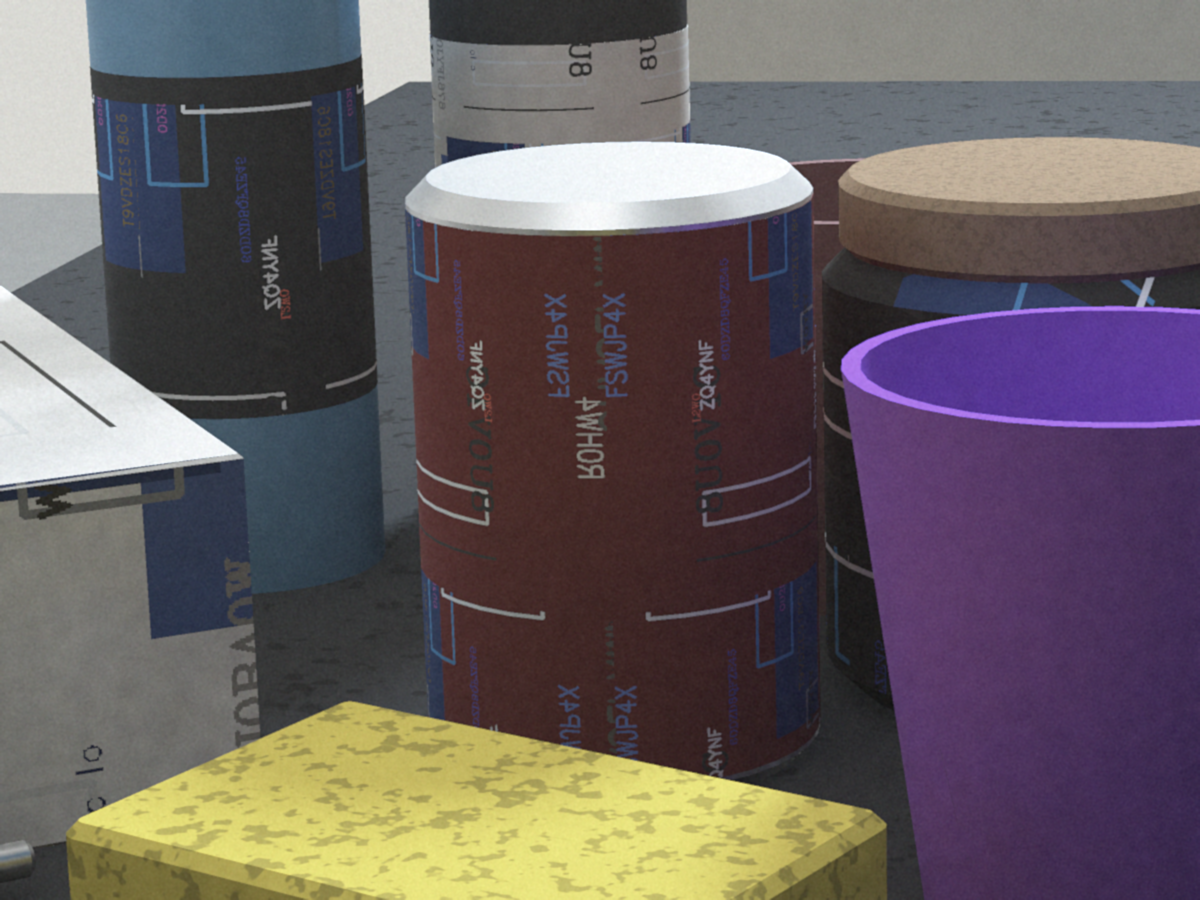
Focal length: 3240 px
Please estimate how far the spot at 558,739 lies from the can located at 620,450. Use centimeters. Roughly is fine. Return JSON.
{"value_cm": 5}
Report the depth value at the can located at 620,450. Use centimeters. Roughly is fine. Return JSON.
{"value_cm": 56}
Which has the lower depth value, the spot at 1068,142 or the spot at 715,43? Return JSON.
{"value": "spot at 1068,142"}
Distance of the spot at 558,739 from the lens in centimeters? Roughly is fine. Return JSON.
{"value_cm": 58}
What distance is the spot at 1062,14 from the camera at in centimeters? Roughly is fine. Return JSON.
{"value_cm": 507}
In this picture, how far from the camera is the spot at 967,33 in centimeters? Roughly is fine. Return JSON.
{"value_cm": 524}
